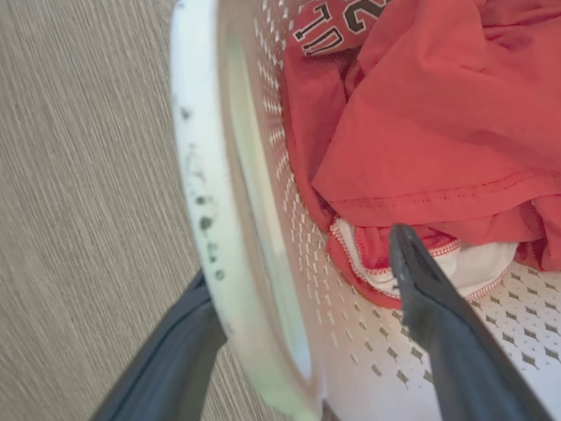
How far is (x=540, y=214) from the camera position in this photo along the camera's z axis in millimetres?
174

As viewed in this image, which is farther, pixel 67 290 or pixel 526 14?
pixel 67 290

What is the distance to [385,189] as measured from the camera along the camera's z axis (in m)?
0.176

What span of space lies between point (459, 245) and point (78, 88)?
0.245 meters

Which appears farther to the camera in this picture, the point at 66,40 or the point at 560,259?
the point at 66,40

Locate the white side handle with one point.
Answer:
(196,158)

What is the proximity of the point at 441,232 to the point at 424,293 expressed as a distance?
12.0 cm

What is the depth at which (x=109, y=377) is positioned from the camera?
282 millimetres

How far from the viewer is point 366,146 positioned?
170mm

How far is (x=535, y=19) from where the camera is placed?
16.4 centimetres

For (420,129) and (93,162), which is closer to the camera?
(420,129)

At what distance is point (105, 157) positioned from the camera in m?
0.238

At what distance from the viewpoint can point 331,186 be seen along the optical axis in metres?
0.186

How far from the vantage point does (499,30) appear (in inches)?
6.51

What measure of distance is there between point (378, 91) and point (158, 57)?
0.468ft

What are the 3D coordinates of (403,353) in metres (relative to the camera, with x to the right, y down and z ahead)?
(0.060, 0.070, 0.171)

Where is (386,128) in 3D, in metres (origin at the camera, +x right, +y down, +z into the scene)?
(0.050, -0.039, 0.163)

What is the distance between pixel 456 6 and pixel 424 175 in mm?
75
